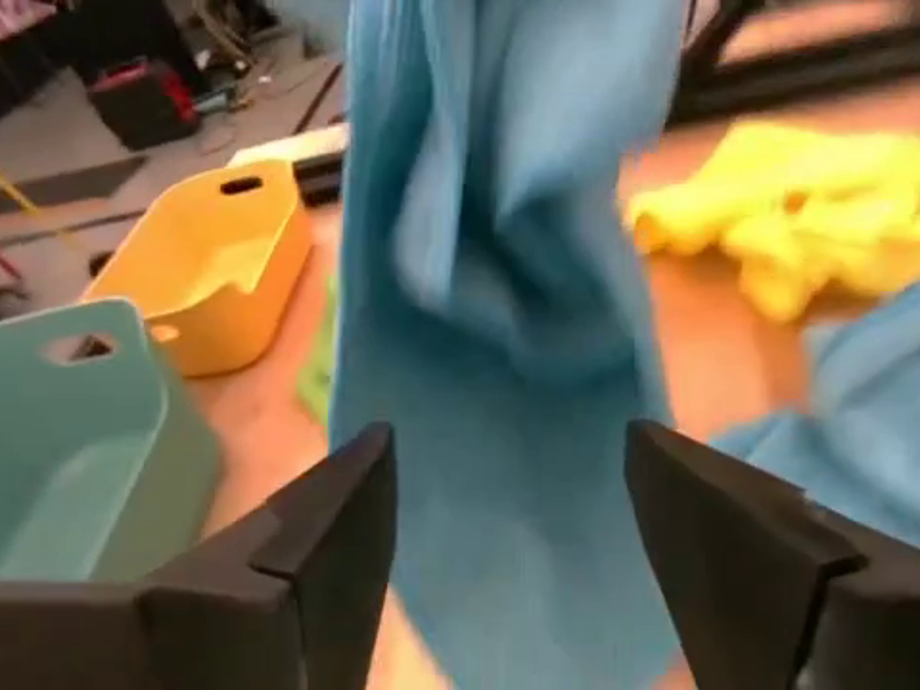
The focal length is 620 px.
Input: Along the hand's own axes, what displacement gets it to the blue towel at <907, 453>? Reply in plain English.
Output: The hand-frame displacement from the fingertips to the blue towel at <907, 453> is 15.4 cm right, 5.6 cm down and 10.1 cm forward.
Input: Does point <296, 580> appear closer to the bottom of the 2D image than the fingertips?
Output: Yes.
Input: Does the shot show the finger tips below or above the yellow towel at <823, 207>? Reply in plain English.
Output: The finger tips appear below the yellow towel at <823, 207> in the shot.
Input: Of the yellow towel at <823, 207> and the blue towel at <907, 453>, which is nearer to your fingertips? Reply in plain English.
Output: If you compare the yellow towel at <823, 207> and the blue towel at <907, 453>, the one nearest the gripper jaws is the blue towel.
